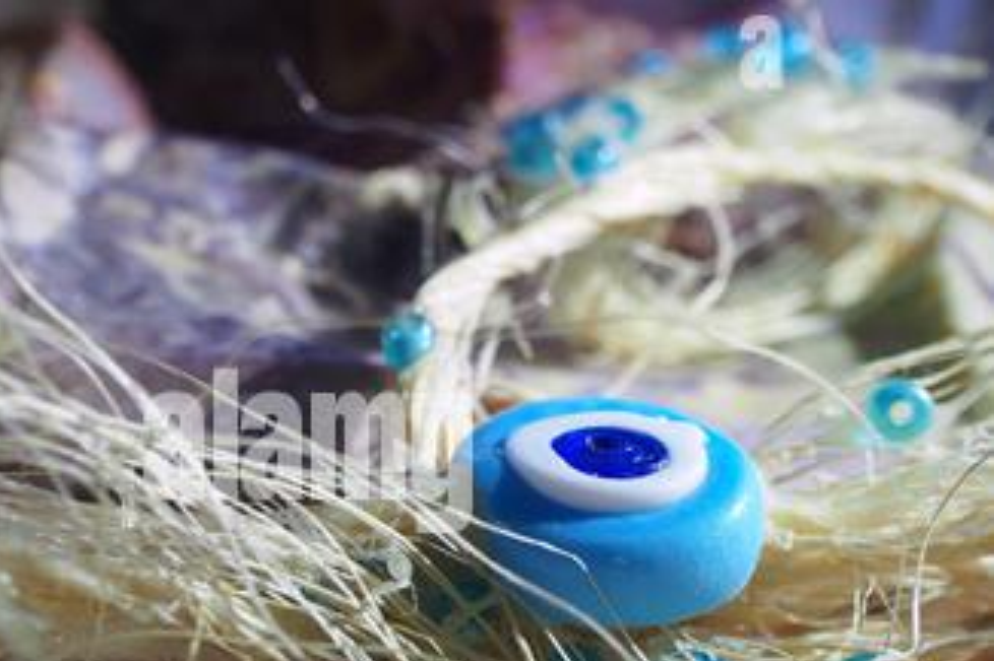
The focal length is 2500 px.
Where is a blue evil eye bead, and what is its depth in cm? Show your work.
Position in the image: (614, 510)
Edge pixels: (452, 467), (760, 546)
Span in pixels = √((760 - 452)² + (546 - 467)²) = 318 px
Physical span ≈ 1.1 cm
Distance = focal length × physical span / span in pixels = 2500 × 1.1 / 318 = 8.6 cm
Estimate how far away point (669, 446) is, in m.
0.088
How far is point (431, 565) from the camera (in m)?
0.090
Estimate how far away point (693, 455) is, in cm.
8.8
